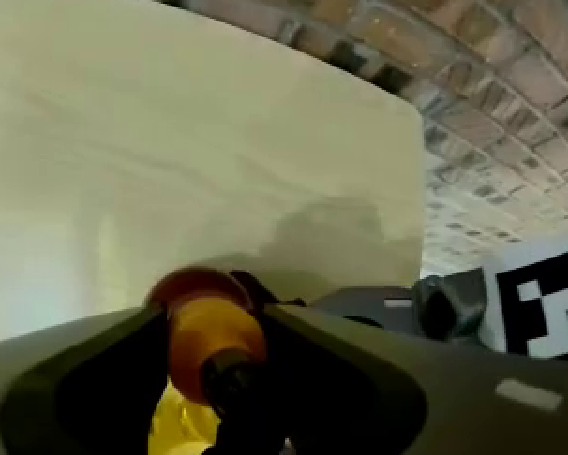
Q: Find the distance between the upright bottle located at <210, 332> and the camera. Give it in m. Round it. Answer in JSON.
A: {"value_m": 0.09}
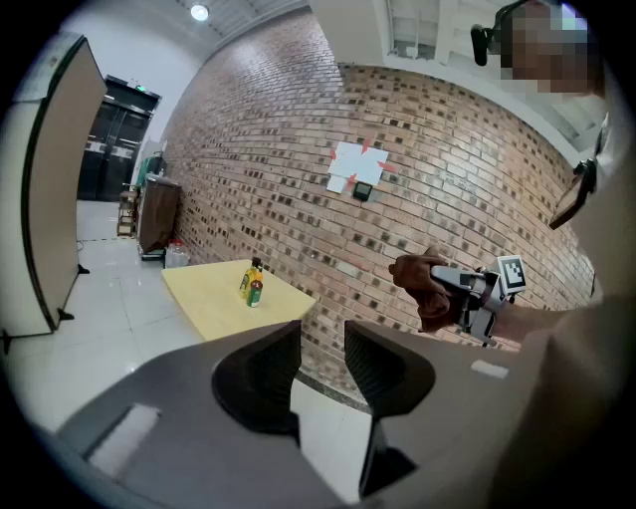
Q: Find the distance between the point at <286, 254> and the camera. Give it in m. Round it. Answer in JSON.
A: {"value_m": 0.96}
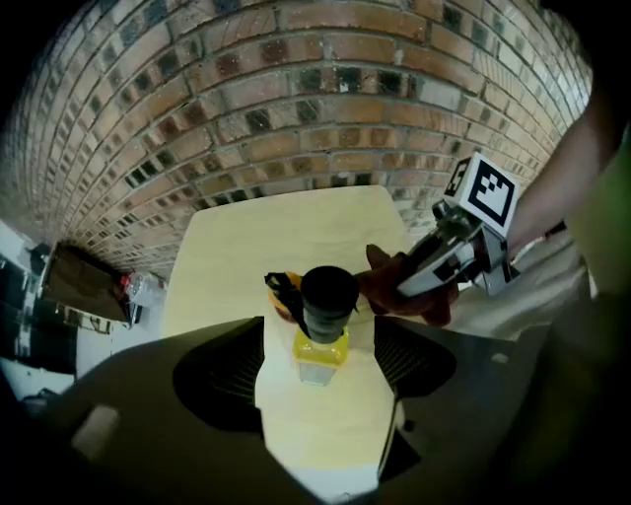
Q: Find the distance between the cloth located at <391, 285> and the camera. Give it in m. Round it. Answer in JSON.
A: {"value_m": 0.17}
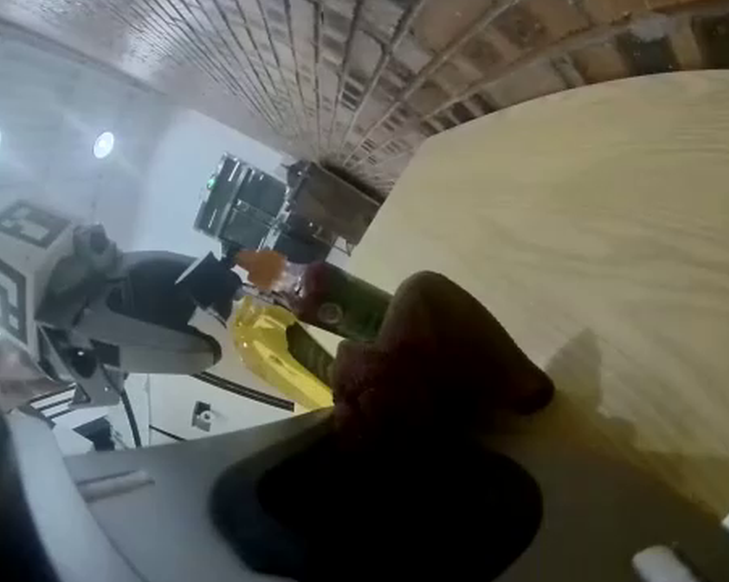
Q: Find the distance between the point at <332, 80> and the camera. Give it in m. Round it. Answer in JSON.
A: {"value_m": 0.45}
